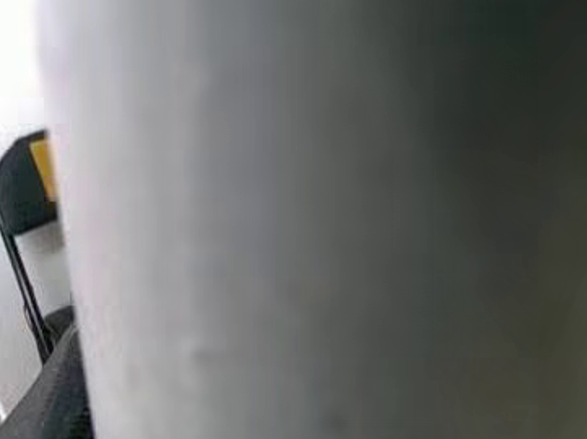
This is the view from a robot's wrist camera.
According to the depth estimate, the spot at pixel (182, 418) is 56 mm from the camera.
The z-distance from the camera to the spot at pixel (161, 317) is 54 mm.
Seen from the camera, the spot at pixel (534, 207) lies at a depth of 46 mm.
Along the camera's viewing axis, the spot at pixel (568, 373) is 53 mm out.
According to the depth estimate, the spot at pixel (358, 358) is 51 mm from the camera.
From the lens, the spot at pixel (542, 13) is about 42 mm away.
